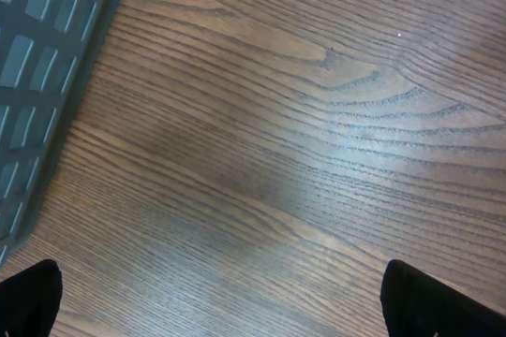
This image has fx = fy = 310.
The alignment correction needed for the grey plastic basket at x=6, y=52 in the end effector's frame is 10.0 cm to the left and 5.9 cm up.
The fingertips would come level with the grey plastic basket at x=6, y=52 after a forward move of 8.2 cm.
